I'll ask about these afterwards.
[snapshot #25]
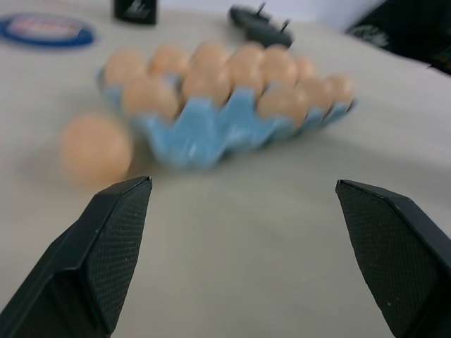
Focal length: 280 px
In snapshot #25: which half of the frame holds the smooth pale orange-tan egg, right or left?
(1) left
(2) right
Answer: 1
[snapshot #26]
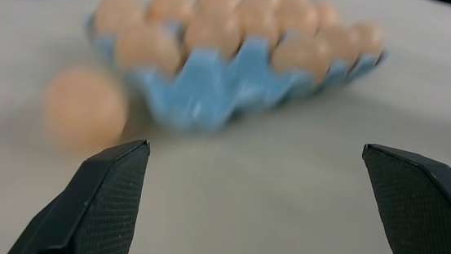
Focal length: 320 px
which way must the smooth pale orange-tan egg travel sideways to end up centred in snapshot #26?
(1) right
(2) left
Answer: 1
